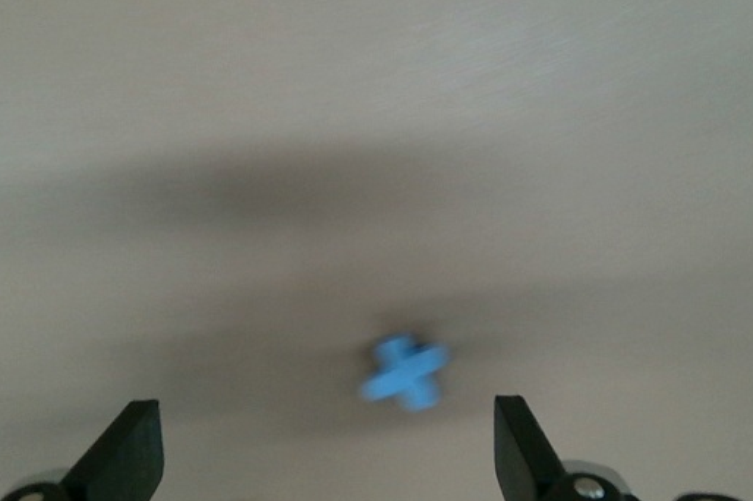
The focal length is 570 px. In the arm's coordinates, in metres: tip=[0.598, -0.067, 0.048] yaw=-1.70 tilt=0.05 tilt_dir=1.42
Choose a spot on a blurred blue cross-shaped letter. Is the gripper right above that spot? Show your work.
Blurred blue cross-shaped letter: pixel (405, 372)
Spot straight below the gripper: (342, 344)
Error right in the image ≈ 0.023 m
Error up in the image ≈ -0.009 m
Image right, in the arm's axes = (cos(yaw), sin(yaw)) = (cos(-1.70), sin(-1.70)) = (-0.129, -0.992)
Image up, in the arm's axes = (-sin(yaw), cos(yaw)) = (0.992, -0.129)
Move = error right × image right + error up × image up = 0.023 × (-0.129, -0.992) + (-0.009) × (0.992, -0.129) = (-0.012, -0.022) m
New position = tip + move = (0.598, -0.067) + (-0.012, -0.022) = (0.586, -0.089) m
Distance to move = √((-0.012)² + (-0.022)²) = 0.025 m
Lined up (within 0.02 m)? 0.025 ≥ 0.02, so no
